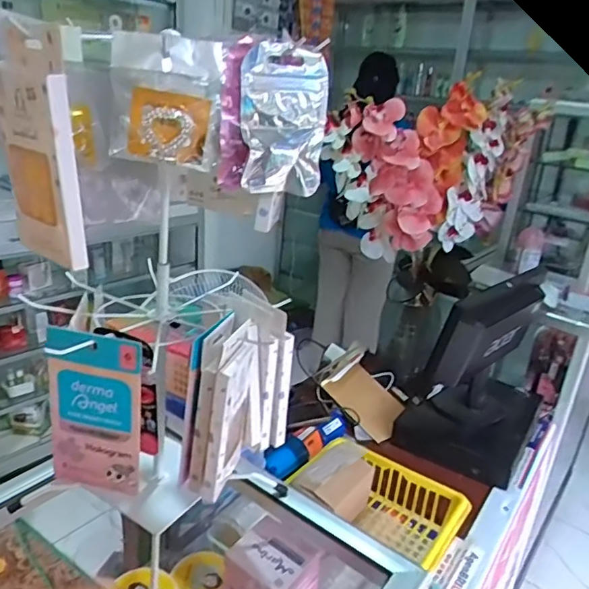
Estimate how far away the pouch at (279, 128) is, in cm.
35.7
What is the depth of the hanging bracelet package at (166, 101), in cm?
30.8
